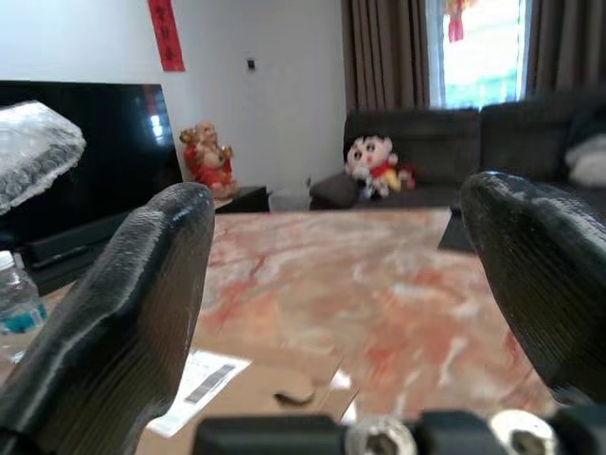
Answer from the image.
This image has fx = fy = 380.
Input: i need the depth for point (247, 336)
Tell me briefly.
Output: Roughly 44.2 cm from the viewpoint.
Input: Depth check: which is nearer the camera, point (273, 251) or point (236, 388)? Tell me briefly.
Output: Closer: point (236, 388)
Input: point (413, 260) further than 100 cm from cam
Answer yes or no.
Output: No.
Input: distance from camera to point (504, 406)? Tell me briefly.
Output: Depth: 28.6 cm.
